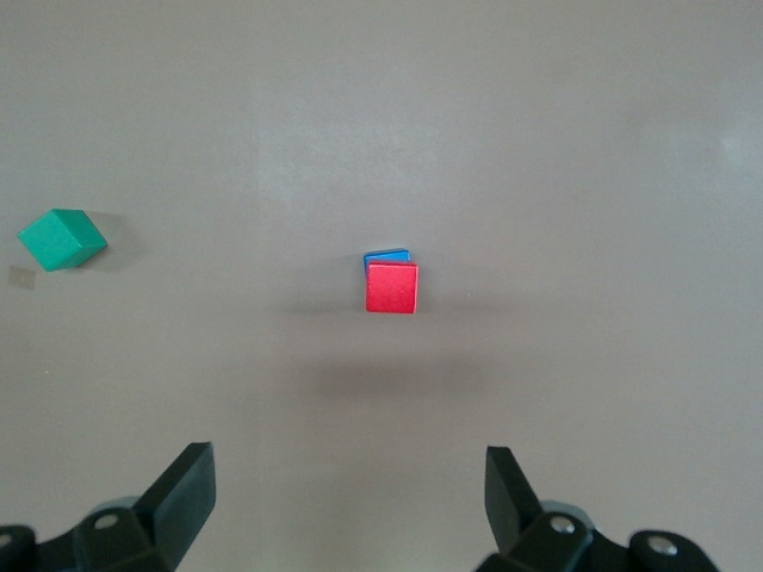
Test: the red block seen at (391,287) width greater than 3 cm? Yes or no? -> Yes.
